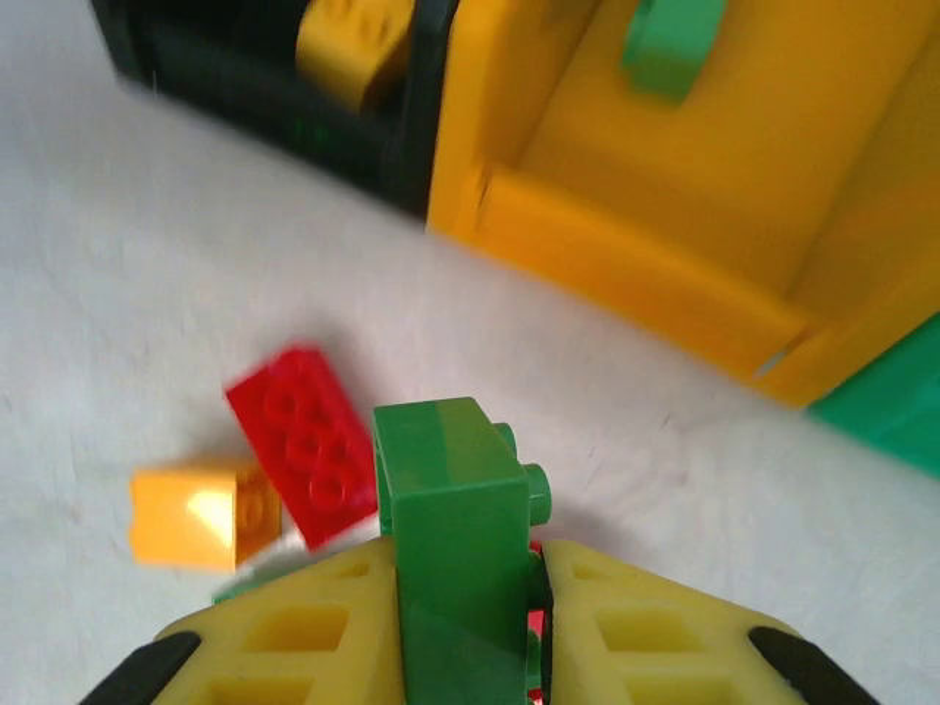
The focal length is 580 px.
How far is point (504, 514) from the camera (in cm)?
7.6
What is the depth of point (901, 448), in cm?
15.1
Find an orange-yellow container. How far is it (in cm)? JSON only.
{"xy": [755, 219], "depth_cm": 18.7}
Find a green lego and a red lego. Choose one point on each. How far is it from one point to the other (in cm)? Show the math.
Green lego: at (670, 35), depth ≈ 16.1 cm
Red lego: at (312, 444), depth ≈ 19.4 cm
Difference in the image plane ≈ 16.2 cm
Depth difference = 19.4 - 16.1 = 3.3 cm
Distance = √(difference in the image plane² + depth difference²) = √(16.2² + 3.3²) = 16.5 cm
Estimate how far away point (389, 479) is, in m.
0.077
